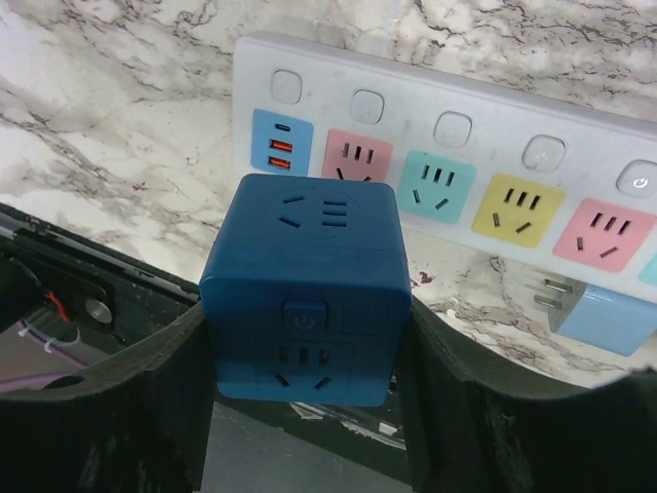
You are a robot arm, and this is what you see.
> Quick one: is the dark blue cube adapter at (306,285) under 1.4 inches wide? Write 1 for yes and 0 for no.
0
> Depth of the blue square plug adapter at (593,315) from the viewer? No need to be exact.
9 inches.
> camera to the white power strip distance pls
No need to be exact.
8 inches.
